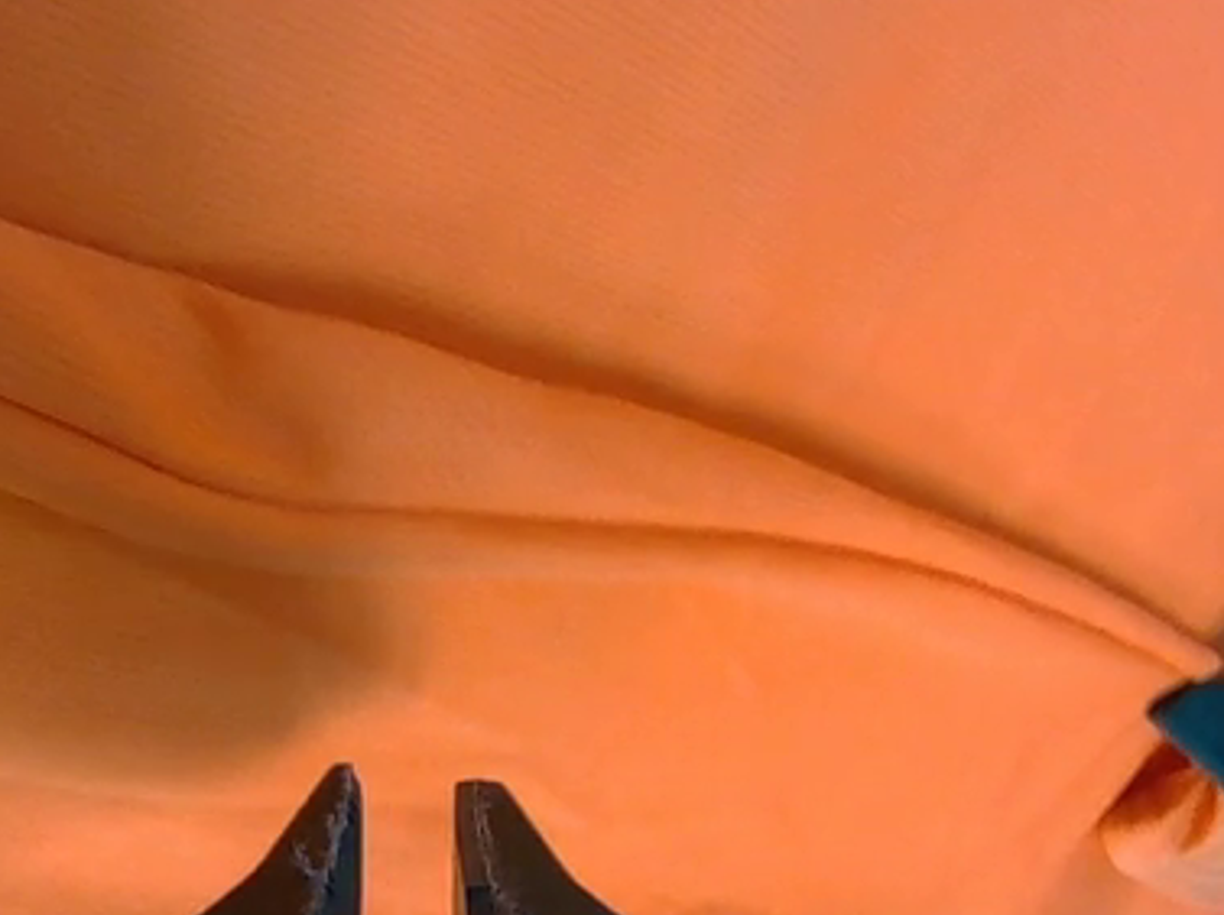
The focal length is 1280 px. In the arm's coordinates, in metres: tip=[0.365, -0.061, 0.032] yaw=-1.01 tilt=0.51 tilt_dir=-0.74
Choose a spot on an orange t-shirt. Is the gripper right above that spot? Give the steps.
Orange t-shirt: pixel (439, 335)
Spot straight below the gripper: (343, 690)
Error right in the image ≈ 0.013 m
Error up in the image ≈ 0.046 m
Image right, in the arm's axes = (cos(yaw), sin(yaw)) = (cos(-1.01), sin(-1.01)) = (0.532, -0.847)
Image up, in the arm's axes = (-sin(yaw), cos(yaw)) = (0.847, 0.532)
Move = error right × image right + error up × image up = 0.013 × (0.532, -0.847) + 0.046 × (0.847, 0.532) = (0.046, 0.013) m
Goal = tip + move = (0.365, -0.061) + (0.046, 0.013) = (0.411, -0.048) m
Distance to move = √(0.046² + 0.013²) = 0.048 m
Lined up (within 0.02 m)? 0.048 ≥ 0.02, so no
